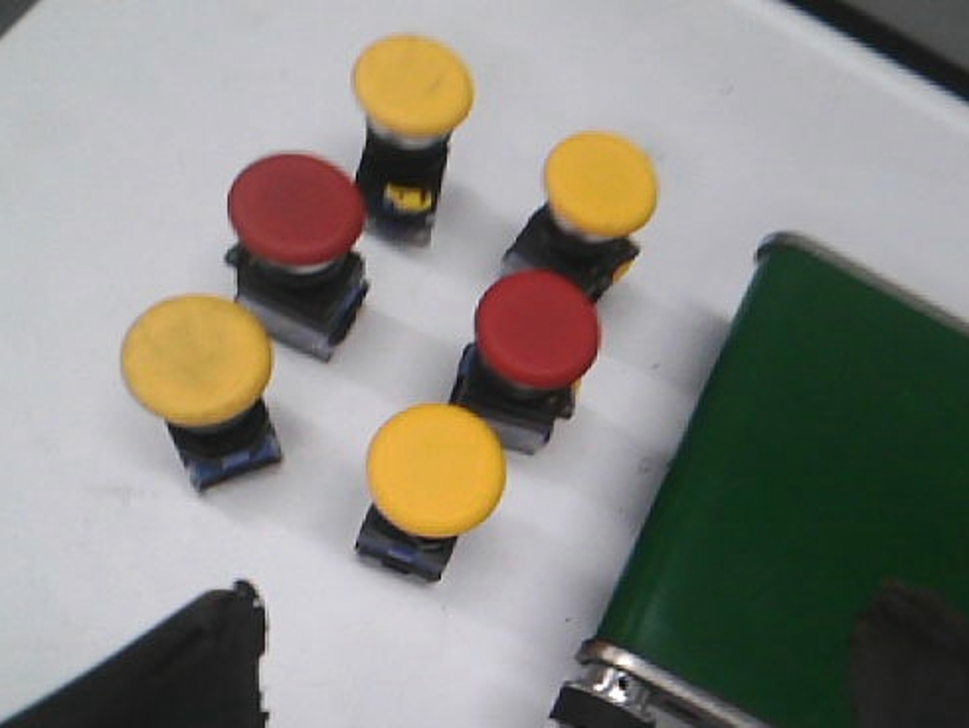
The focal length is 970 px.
What's the distance from my viewpoint to the red button seen at (x=295, y=208)?

11 in.

Quick one: is the red button seen at (x=295, y=208) under 0.9 in wide? Answer yes or no.

No.

Would a 1 in slot accommodate the yellow button seen at (x=436, y=459) widthwise? Answer yes or no.

No.

